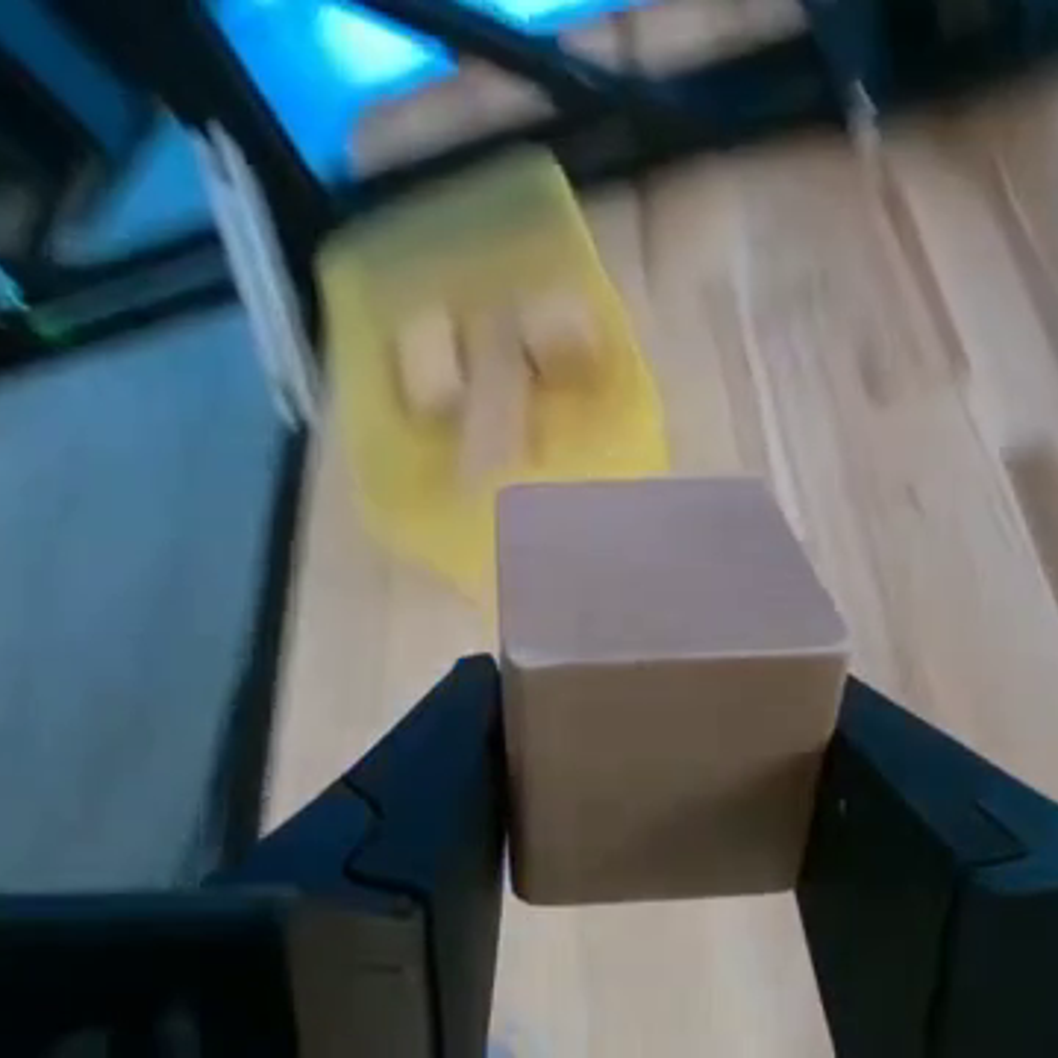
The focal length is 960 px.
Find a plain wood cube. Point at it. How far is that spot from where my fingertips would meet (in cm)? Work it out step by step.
Where the fingertips would meet: at (640, 695), depth ≈ 10.9 cm
Plain wood cube: at (677, 665), depth ≈ 8.1 cm
Forward = object depth - fingertip depth = 8.1 - 10.9 = -2.8 cm
Right of the fingertips ≈ 0.0 cm
Down from the fingertips ≈ -0.7 cm
Total distance = √(forward² + right² + down²) = √((-2.8)² + 0.0² + (-0.7)²) = 2.9 cm
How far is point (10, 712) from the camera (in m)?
1.646
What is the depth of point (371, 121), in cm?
64.7
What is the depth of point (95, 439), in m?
2.000
